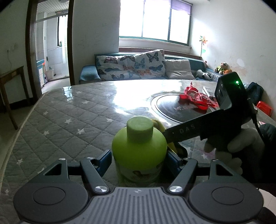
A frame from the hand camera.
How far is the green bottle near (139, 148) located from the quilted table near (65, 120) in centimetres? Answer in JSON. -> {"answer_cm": 30.7}
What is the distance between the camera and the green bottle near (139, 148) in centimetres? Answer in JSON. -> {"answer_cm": 11.3}
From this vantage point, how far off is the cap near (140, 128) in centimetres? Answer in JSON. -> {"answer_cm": 11.0}
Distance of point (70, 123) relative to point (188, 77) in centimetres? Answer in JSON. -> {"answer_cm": 217.2}
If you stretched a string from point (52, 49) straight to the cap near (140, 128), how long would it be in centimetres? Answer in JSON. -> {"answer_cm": 452.1}
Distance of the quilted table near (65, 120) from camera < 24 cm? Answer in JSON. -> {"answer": false}
